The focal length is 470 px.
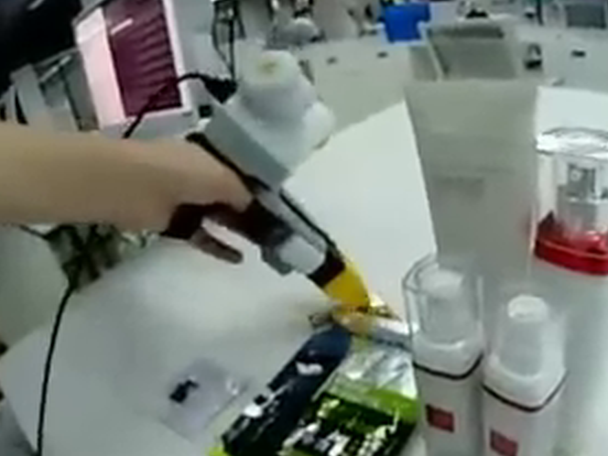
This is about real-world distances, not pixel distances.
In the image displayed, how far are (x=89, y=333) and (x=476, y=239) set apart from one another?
0.43m

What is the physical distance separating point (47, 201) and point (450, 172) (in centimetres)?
22.9

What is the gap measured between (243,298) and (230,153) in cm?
18.8

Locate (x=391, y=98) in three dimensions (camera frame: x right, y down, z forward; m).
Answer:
(0.490, -0.787, 2.678)

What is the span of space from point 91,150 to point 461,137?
8.29 inches

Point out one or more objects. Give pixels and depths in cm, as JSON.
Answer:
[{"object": "bottles", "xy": [494, 386], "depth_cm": 16.1}]

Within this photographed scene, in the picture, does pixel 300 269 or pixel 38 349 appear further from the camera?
pixel 38 349

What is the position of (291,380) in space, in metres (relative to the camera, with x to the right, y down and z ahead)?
(-0.010, 0.106, 0.316)

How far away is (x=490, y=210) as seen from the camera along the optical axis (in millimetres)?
193

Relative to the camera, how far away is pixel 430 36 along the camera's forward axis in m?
2.02

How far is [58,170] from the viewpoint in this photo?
10.10 inches

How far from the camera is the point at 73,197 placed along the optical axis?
0.27 meters

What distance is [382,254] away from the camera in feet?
1.48

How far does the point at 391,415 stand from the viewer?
0.862ft

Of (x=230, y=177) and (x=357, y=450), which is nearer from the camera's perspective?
(x=357, y=450)

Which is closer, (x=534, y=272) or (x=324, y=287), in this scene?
(x=534, y=272)

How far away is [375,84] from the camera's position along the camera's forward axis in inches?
106.95

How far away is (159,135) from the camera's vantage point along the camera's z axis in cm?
65.9
